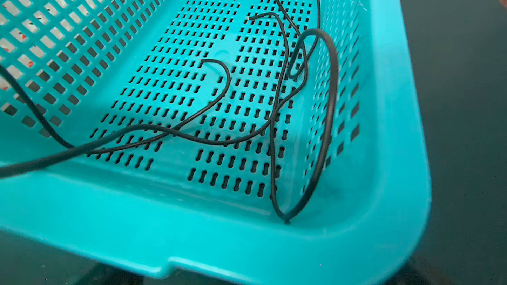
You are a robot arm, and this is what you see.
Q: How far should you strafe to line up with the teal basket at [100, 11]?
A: 15.0 centimeters left, approximately.
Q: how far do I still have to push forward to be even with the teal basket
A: About 18.2 centimeters along the axis.
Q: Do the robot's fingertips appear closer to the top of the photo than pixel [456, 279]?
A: Yes.
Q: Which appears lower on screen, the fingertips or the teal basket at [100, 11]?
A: The fingertips are lower in the picture.
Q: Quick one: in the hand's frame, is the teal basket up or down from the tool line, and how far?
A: Looks like 6.6 centimeters up.
